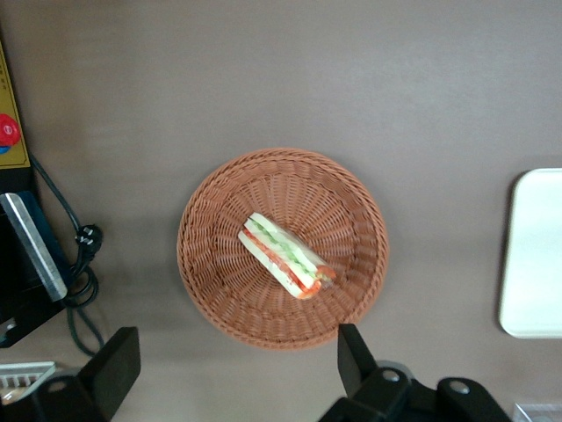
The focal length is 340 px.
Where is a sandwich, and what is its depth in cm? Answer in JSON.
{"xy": [289, 255], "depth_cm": 43.0}
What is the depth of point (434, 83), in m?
0.476
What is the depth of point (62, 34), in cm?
47.7
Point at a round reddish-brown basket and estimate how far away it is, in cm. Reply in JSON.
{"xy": [219, 264], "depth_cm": 52.3}
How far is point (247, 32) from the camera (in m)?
0.470
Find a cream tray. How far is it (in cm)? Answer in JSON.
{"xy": [536, 255], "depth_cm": 51.8}
